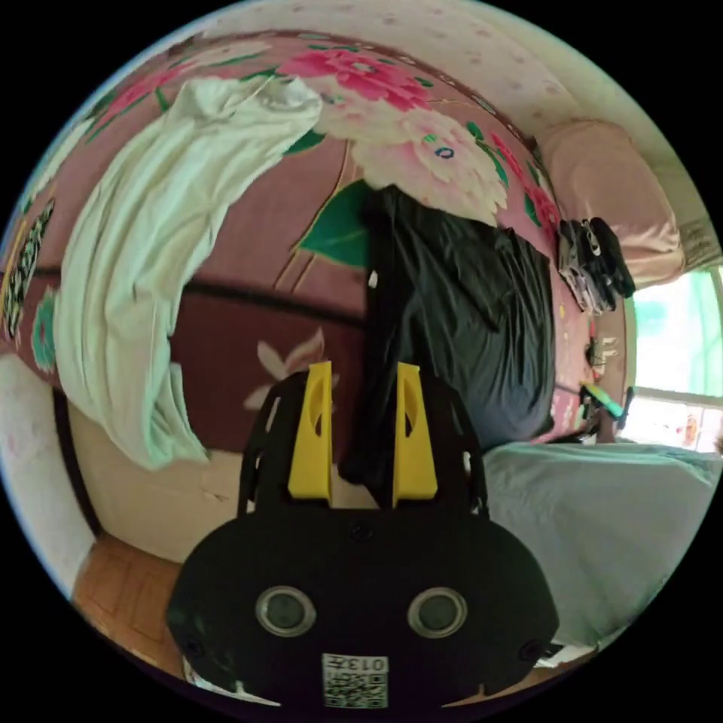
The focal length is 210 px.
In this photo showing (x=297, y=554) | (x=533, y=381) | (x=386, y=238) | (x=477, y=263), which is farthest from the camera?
(x=533, y=381)

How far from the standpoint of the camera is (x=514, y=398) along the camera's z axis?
0.377 m

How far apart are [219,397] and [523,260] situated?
24.53 inches

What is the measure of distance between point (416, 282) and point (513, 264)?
0.977 feet

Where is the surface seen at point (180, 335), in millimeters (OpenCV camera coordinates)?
(-195, -35, 173)

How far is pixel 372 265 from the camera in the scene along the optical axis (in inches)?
9.54

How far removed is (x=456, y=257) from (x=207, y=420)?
1.343 feet

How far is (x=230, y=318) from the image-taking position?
192mm

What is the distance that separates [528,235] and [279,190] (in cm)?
62.9

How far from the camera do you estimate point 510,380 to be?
0.363 metres

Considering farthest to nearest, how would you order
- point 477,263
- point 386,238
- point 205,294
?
1. point 477,263
2. point 386,238
3. point 205,294

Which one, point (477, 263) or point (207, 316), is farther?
point (477, 263)

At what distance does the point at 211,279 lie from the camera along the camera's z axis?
180mm

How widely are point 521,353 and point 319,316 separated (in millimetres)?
410

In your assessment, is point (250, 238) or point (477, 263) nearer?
point (250, 238)

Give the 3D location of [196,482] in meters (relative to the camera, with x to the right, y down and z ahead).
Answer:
(-0.734, 0.499, 0.674)

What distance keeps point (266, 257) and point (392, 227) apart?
0.521 ft

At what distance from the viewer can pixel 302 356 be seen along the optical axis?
0.732 ft

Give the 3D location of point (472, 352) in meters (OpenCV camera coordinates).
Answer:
(0.173, -0.025, 0.312)

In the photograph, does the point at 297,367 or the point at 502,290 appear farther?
the point at 502,290

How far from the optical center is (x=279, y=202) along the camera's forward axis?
7.77 inches

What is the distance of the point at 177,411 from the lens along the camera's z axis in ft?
0.542

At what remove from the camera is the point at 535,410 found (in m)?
0.432
